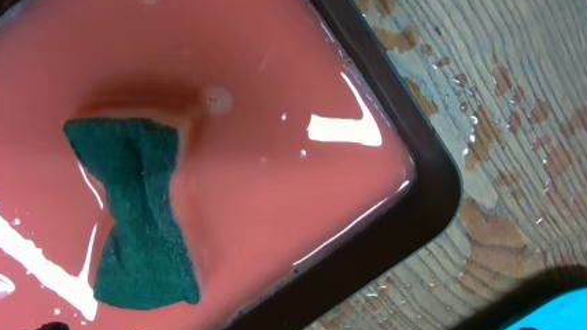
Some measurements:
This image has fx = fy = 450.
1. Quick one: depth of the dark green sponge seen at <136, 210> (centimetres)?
around 19 centimetres
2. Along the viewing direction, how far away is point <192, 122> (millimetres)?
around 204 millimetres
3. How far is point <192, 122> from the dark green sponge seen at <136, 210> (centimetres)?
around 5 centimetres
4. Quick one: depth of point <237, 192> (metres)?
around 0.22 metres
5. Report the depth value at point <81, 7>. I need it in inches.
around 7 inches
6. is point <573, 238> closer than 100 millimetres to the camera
nope
